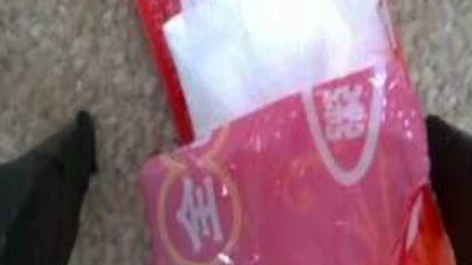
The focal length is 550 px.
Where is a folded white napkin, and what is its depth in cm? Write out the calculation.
Pixel: (275, 36)
Opposite edges: (177, 67), (380, 4)
Size in pixels = √((380 - 177)² + (67 - 4)²) = 213 px
Real size ≈ 4.4 cm
Depth = focal length · real size / size in pixels = 550 · 4.4 / 213 = 11.4 cm
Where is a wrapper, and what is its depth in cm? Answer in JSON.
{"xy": [302, 202], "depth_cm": 10.7}
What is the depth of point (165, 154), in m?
0.12
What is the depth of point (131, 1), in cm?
13.0
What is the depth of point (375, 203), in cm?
10.4
